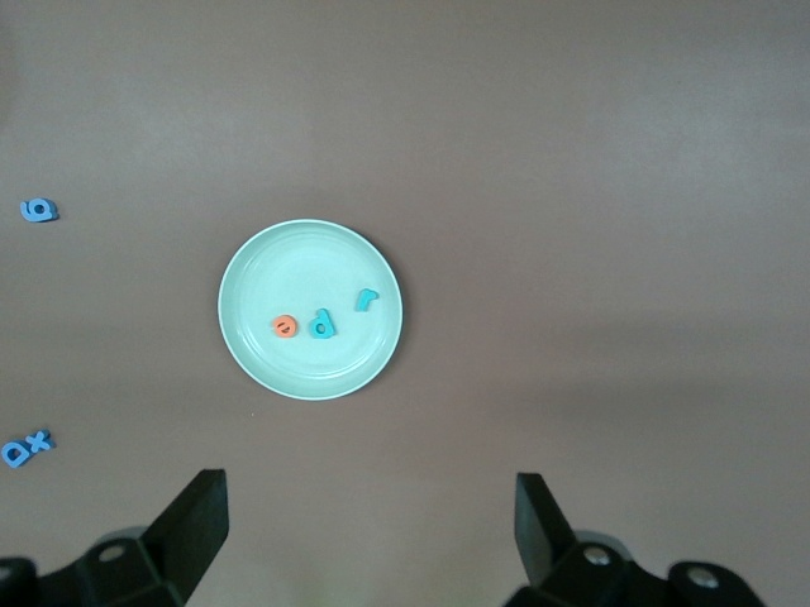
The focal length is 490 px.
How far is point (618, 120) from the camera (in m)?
0.502
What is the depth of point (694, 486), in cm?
57.7
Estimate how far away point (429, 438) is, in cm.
57.7
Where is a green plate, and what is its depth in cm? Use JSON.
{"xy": [310, 373], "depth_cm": 55.7}
